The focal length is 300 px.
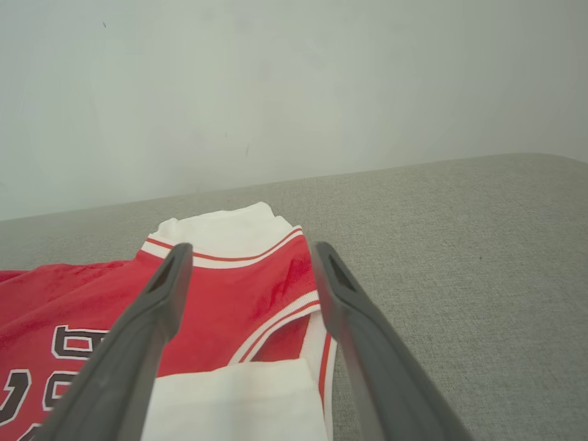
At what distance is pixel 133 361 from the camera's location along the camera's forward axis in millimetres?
62

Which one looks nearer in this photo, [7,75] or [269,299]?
[269,299]

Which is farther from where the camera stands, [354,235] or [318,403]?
[354,235]

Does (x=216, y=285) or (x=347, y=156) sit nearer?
(x=216, y=285)

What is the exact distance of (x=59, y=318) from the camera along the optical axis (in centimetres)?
20.7

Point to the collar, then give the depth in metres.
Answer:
(269,324), 0.188 metres

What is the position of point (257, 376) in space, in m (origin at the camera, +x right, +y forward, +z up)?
(-0.020, 0.160, -0.084)

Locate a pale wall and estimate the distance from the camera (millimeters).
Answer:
[177,92], 474 millimeters

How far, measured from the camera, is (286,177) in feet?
1.811

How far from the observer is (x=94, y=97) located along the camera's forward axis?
47.8cm

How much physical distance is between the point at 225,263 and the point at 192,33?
37.6 cm

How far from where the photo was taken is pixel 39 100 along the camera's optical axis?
0.479 metres

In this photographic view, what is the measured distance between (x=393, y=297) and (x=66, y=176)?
2.113ft

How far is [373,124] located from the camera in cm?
50.0

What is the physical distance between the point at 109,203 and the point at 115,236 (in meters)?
0.328

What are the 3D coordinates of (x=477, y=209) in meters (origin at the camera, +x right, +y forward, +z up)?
(0.166, 0.291, 0.010)

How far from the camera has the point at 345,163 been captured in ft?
1.757

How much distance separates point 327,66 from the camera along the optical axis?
0.453 m

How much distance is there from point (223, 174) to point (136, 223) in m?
0.234
